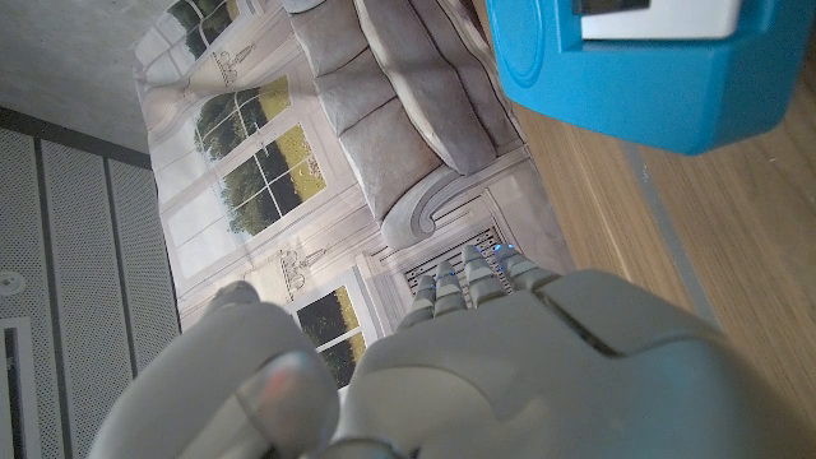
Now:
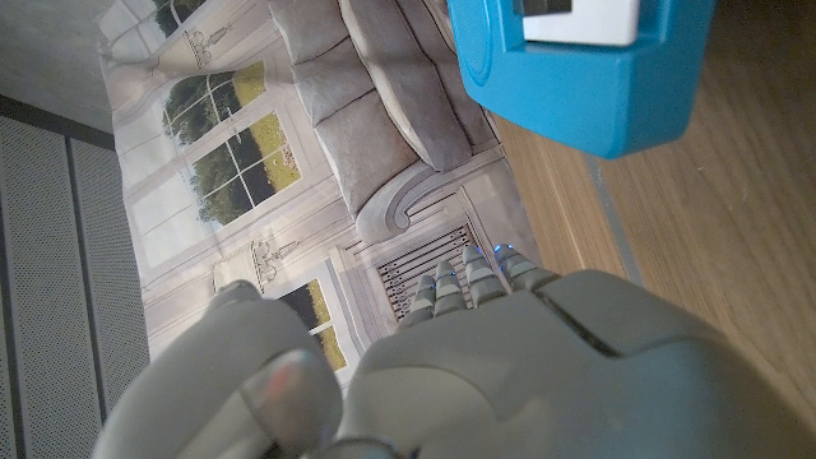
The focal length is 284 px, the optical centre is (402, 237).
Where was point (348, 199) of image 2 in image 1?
[373, 206]
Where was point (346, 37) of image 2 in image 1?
[365, 48]
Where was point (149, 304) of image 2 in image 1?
[185, 313]
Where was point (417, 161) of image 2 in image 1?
[441, 165]
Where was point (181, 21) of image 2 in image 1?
[209, 42]
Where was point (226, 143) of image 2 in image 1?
[254, 156]
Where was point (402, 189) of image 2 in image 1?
[426, 194]
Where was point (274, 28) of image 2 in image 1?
[296, 43]
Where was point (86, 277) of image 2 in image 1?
[123, 289]
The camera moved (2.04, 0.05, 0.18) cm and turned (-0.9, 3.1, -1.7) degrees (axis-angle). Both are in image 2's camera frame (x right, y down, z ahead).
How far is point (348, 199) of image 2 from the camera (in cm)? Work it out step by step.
In image 1: (373, 206)
Lens distortion: small
With the camera's turn undone = (373, 206) rotated by (0.9, -3.1, 1.7) degrees = (358, 200)
Parallax in x = 358 - 348 = 10 px
Pixels from centre = 358 - 402 = -44 px
Depth = (focal length * move right - pixels from centre * move ahead) / parallax = (284 * 2.04 - (-44) * 0.18) / 10 = (579.36 - (-7.92)) / 10 = 587.28 / 10 = 58.7 cm
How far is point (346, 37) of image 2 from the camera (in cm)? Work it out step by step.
In image 1: (365, 48)
Lens distortion: small, but non-square pixels can throw off triangulation
Depth ≈ 66.9 cm
